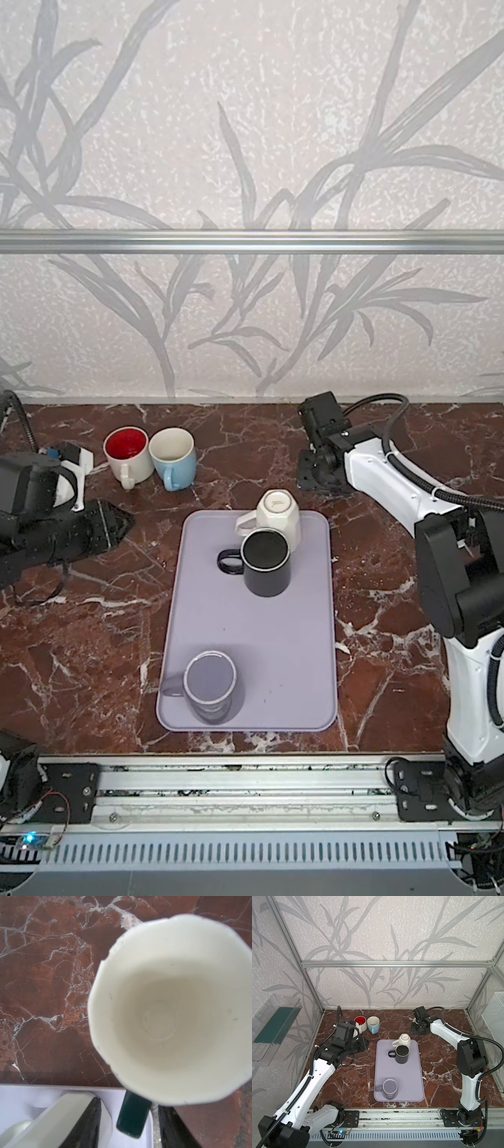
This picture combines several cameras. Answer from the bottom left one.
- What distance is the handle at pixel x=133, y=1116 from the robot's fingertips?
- 0.013 m
